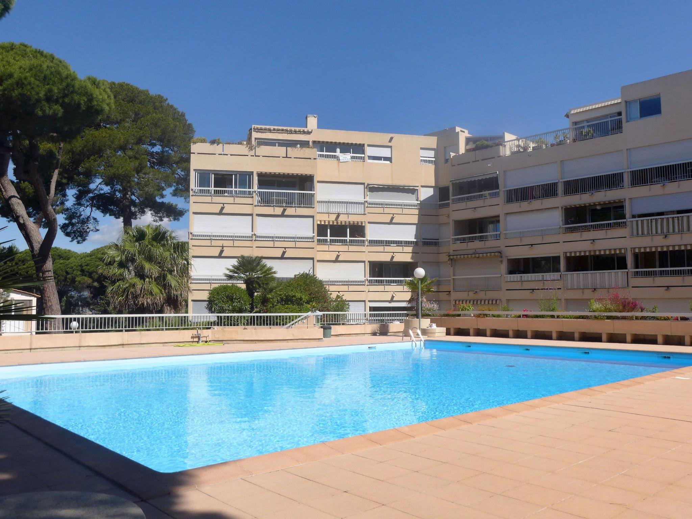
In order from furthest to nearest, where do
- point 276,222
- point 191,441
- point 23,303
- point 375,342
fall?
1. point 276,222
2. point 375,342
3. point 191,441
4. point 23,303

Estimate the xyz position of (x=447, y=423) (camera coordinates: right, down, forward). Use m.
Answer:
(1.15, 1.85, 6.31)

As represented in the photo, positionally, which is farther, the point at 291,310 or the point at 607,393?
the point at 291,310

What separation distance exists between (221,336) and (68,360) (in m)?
6.75

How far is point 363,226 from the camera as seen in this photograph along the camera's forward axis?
121 feet

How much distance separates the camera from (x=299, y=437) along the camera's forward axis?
25.1ft

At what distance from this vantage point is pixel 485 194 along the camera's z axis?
36.2 m

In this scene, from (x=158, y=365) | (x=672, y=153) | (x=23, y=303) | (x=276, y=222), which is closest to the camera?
(x=23, y=303)

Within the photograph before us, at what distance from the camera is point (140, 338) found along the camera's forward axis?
18578mm

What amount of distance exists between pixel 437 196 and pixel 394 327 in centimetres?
1624

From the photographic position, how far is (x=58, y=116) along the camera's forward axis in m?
22.4

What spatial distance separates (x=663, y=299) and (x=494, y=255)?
32.7 feet

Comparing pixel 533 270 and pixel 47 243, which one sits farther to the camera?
pixel 533 270

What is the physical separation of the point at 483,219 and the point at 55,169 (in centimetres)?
2573

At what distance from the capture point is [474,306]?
115 ft

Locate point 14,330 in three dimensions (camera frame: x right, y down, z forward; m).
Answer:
(-9.93, 2.13, 16.75)

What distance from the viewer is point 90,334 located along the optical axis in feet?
58.2

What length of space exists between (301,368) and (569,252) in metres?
21.9

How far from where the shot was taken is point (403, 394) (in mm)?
11062

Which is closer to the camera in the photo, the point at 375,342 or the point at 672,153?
the point at 375,342

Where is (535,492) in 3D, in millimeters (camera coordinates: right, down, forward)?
(1333, 1635, 3926)

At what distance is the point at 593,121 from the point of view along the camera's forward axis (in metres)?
32.6

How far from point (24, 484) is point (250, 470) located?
1651 millimetres
